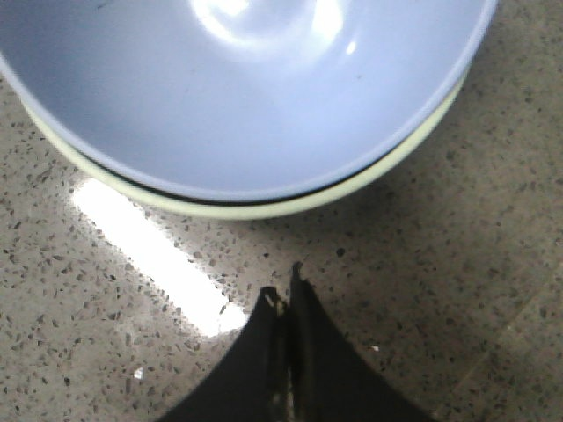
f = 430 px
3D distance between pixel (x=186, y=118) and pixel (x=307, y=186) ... 5 centimeters.
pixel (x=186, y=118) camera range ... 14 centimeters.
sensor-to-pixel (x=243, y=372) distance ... 7 centimeters.
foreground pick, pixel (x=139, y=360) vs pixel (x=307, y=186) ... Pixel (x=307, y=186).
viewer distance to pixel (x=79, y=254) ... 17 centimeters.
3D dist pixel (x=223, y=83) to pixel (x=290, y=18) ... 4 centimeters.
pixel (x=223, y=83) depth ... 16 centimeters.
